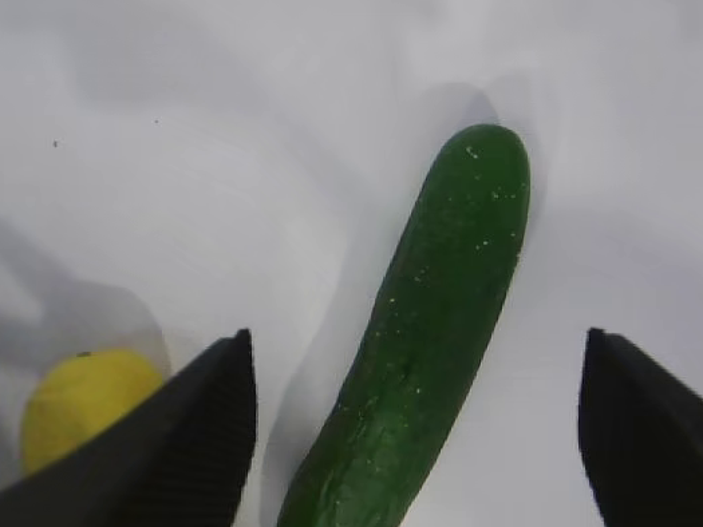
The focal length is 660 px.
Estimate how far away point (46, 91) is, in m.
0.26
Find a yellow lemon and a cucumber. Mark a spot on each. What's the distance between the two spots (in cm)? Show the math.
Yellow lemon: at (93, 389), depth: about 21.5 cm
Cucumber: at (370, 460), depth: about 21.2 cm
Offset across the image: about 9.3 cm
Depth offset = 21.5 - 21.2 = 0.3 cm
Total distance = sqrt(offset across the image^2 + depth offset^2) = sqrt(9.3^2 + 0.3^2) = 9.3 cm
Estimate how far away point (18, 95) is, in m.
0.25
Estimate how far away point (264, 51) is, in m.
0.26
